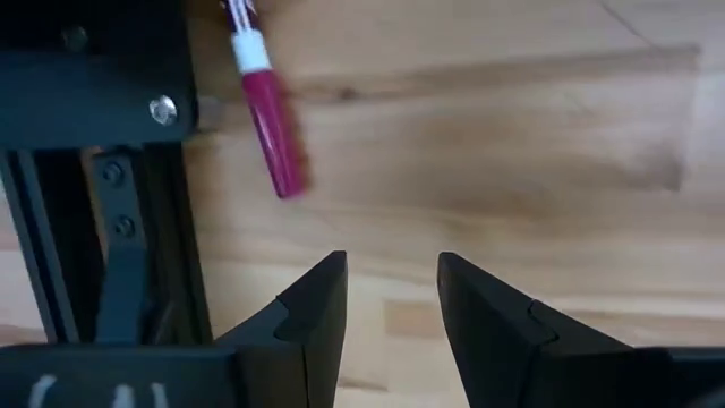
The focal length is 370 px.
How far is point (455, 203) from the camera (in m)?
0.132
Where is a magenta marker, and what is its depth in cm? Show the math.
Location: (270, 130)
Endpoints: (248, 101), (283, 90)
Span in pixels = √((283 − 248)² + (101 − 90)²) = 37 px
Real span ≈ 1.4 cm
Distance from the camera = focal length × real span ÷ span in pixels = 370 × 1.4 ÷ 37 = 14.0 cm
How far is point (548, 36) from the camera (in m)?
0.112
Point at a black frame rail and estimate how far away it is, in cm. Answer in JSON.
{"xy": [96, 103], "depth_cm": 12.1}
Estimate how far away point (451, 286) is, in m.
0.092
